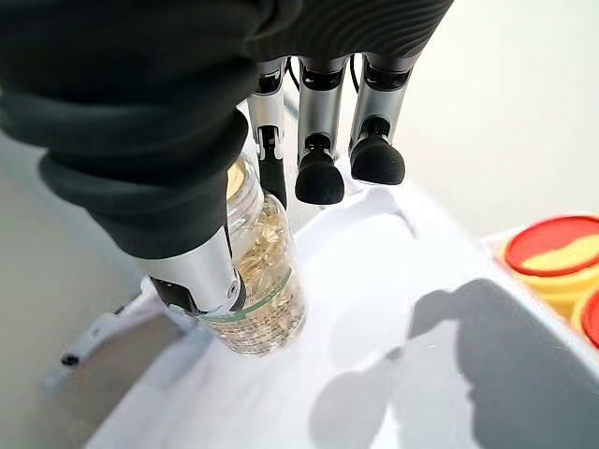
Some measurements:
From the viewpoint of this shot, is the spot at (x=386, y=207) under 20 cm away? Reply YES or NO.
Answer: NO
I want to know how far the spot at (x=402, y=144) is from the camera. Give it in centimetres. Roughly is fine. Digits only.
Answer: 66
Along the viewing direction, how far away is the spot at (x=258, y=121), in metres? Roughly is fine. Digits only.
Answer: 0.12
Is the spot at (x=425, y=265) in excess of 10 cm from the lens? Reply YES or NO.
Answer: YES
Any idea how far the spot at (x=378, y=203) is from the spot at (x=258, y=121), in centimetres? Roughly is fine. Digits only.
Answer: 39
